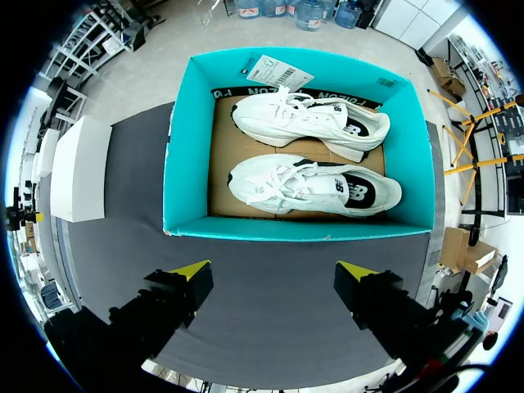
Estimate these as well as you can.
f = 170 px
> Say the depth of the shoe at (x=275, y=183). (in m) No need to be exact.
0.25
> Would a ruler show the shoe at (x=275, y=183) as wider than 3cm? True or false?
True
